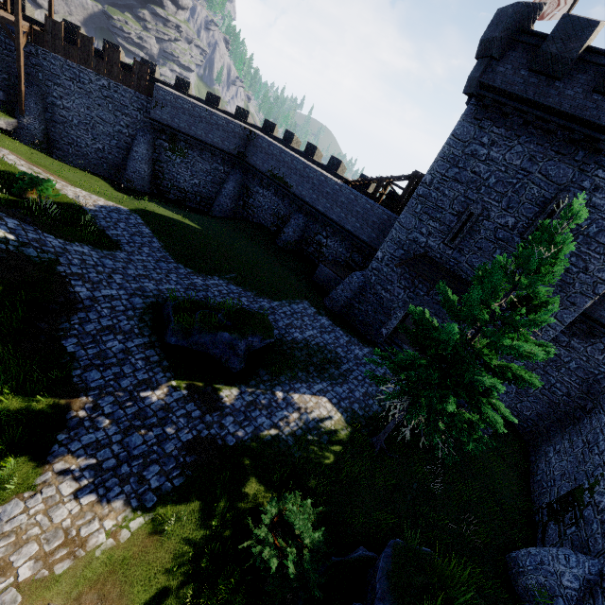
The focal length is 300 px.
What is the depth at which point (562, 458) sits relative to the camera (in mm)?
15320

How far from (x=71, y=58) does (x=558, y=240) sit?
111 feet

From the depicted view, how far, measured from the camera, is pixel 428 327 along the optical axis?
412 inches

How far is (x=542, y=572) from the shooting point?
408 inches

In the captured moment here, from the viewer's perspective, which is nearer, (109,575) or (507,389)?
(109,575)

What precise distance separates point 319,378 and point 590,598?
36.7 ft

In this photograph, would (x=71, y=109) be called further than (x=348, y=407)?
Yes

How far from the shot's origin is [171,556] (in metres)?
7.49

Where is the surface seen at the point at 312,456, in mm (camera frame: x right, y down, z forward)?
(364, 5630, 11086)

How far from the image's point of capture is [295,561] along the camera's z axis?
7398mm

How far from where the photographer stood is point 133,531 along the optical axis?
7.47m

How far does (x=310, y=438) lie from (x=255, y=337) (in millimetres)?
4565

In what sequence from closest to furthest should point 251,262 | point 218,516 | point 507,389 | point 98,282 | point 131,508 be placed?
point 131,508
point 218,516
point 98,282
point 507,389
point 251,262

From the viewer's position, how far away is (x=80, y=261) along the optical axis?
1291cm

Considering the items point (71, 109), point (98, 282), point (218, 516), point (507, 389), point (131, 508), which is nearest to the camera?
point (131, 508)

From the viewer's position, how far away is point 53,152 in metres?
26.9

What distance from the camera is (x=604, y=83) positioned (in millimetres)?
11602

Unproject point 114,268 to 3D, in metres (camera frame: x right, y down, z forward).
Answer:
(-8.65, -1.55, 13.94)

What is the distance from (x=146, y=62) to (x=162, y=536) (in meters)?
34.9

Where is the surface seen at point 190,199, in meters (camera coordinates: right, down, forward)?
(-11.16, -10.22, 30.14)

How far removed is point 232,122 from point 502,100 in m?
20.8

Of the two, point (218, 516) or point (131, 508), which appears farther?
point (218, 516)

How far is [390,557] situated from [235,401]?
6.73 meters
